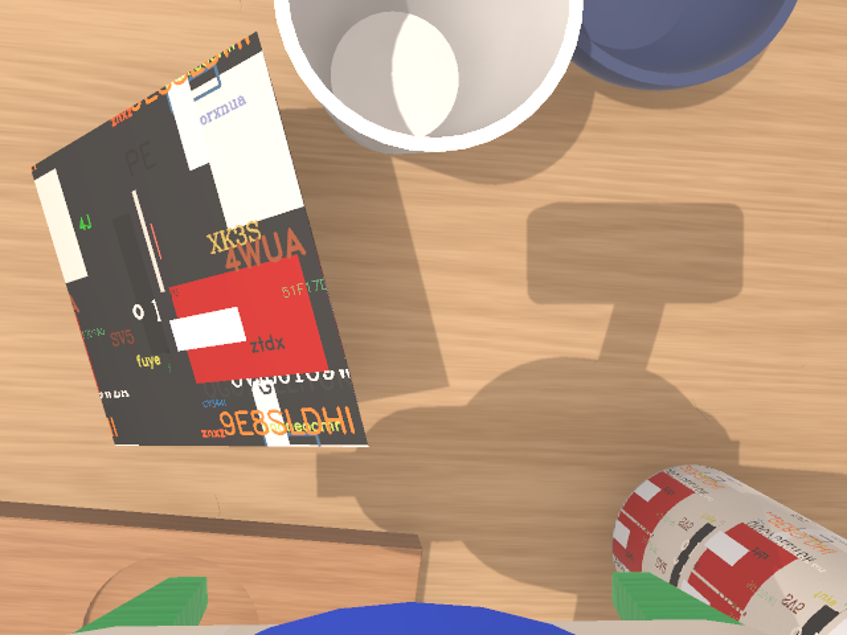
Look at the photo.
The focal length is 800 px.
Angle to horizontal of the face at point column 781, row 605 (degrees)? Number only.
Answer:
90
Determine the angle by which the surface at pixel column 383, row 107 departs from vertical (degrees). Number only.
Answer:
90
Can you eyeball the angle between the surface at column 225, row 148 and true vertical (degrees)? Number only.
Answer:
41
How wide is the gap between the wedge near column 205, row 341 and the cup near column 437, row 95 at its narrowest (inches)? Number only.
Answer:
0.2
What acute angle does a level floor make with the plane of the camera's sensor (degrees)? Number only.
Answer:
9
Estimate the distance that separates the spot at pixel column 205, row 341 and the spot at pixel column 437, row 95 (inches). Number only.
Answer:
4.3
